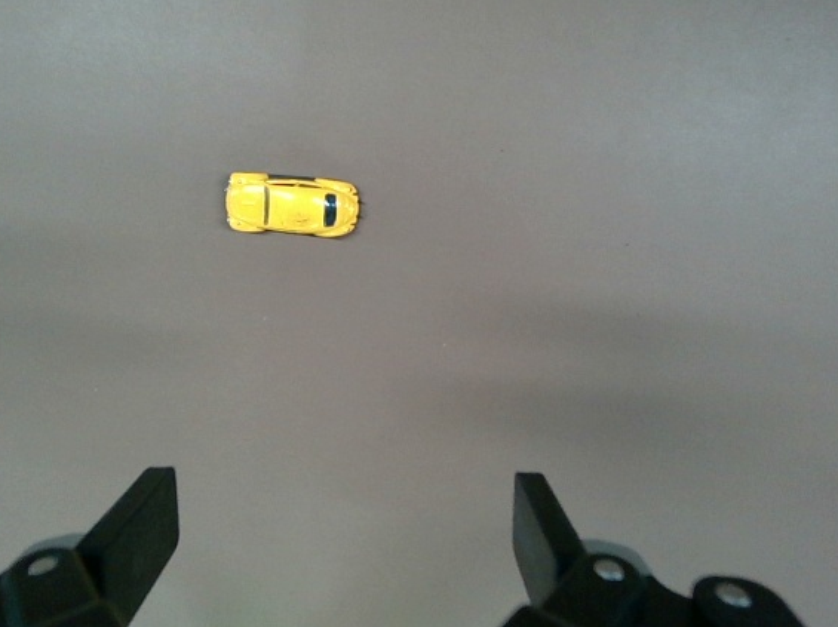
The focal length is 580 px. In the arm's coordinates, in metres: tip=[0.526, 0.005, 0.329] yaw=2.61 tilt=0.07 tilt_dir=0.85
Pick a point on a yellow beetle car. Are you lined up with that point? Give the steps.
Yellow beetle car: pixel (263, 202)
Where the gripper would land: (376, 275)
Offset right in the picture ≈ -0.086 m
Offset up in the picture ≈ 0.064 m
Picture right, in the arm's axes = (cos(yaw), sin(yaw)) = (cos(2.61), sin(2.61)) = (-0.862, 0.507)
Picture up, in the arm's axes = (-sin(yaw), cos(yaw)) = (-0.507, -0.862)
Move = offset right × picture right + offset up × picture up = -0.086 × (-0.862, 0.507) + 0.064 × (-0.507, -0.862) = (0.042, -0.099) m
Goal = tip + move = (0.526, 0.005) + (0.042, -0.099) = (0.568, -0.094) m
Length of the move = √(0.042² + (-0.099)²) = 0.108 m
Lined up (within 0.02 m)? 0.108 ≥ 0.02, so no
